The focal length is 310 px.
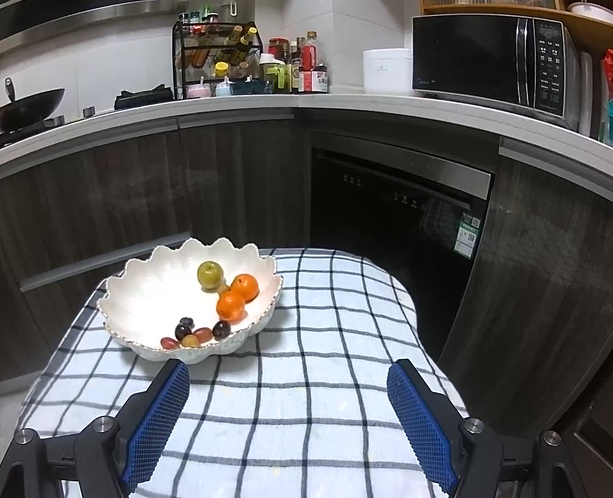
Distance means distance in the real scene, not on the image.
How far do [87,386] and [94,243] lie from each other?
551 mm

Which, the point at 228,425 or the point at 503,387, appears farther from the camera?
the point at 503,387

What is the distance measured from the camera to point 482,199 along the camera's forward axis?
49.5 centimetres

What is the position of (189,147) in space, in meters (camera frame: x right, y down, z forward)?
(-0.318, -0.288, 0.771)

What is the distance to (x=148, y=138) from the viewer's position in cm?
69.7

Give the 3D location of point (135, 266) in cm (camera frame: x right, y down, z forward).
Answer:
(-29.7, 2.6, 47.4)

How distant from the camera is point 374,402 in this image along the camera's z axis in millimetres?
316

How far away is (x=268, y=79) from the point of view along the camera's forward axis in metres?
1.012

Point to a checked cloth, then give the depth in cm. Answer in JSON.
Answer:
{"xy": [309, 422], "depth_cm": 29.7}

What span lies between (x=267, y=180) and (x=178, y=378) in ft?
2.925

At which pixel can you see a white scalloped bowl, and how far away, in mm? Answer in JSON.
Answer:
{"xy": [145, 293], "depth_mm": 470}

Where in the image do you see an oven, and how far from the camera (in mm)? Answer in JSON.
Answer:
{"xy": [397, 213], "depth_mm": 703}

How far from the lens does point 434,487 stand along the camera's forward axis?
0.203 m

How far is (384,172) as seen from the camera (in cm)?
70.2

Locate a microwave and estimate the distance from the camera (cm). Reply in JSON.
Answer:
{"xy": [491, 60], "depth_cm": 51.5}

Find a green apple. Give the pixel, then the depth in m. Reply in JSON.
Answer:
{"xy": [211, 275], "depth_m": 0.493}

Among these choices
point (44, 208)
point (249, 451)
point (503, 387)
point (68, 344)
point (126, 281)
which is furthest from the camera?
point (44, 208)

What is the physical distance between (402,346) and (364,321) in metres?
0.075

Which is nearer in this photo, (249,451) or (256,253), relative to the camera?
(249,451)

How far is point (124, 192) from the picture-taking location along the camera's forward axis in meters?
0.715

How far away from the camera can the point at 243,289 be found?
1.542 ft

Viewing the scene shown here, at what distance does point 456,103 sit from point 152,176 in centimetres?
74.6
